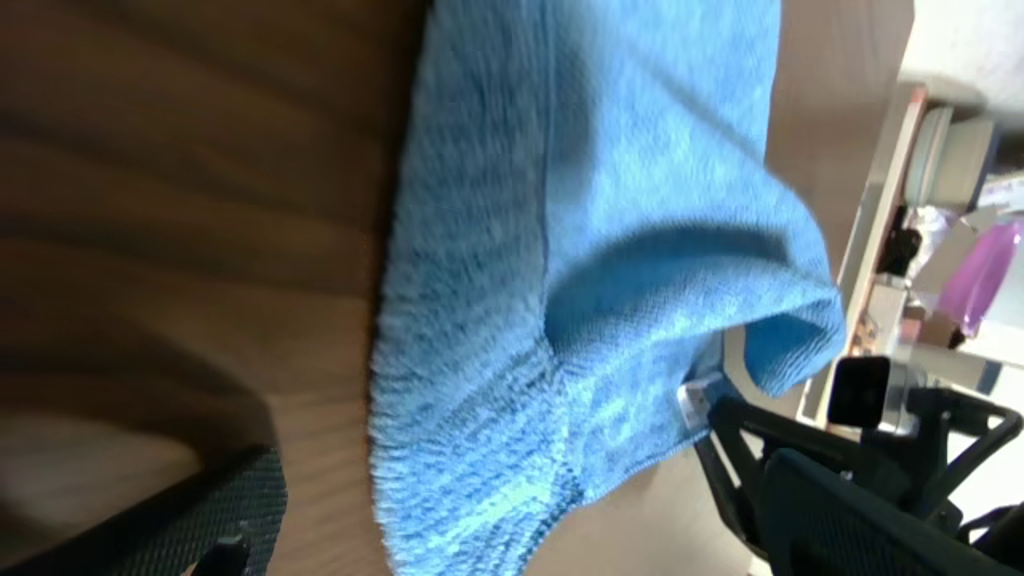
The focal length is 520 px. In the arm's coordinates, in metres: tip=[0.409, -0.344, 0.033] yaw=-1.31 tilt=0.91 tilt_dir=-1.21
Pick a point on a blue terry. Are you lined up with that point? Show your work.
Blue terry: at (602, 239)
Where the gripper would land if lowered straight down: (405, 416)
Error right in the image ≈ 0.075 m
Error up in the image ≈ 0.024 m
Image right, in the arm's axes = (cos(yaw), sin(yaw)) = (cos(-1.31), sin(-1.31)) = (0.258, -0.966)
Image up, in the arm's axes = (-sin(yaw), cos(yaw)) = (0.966, 0.258)
Move = error right · image right + error up · image up = 0.075 · (0.258, -0.966) + 0.024 · (0.966, 0.258) = (0.043, -0.066) m
New position = tip + move = (0.409, -0.344) + (0.043, -0.066) = (0.452, -0.410) m
Length of the move = √(0.043² + (-0.066)²) = 0.079 m
Lined up (within 0.02 m)? 0.079 ≥ 0.02, so no
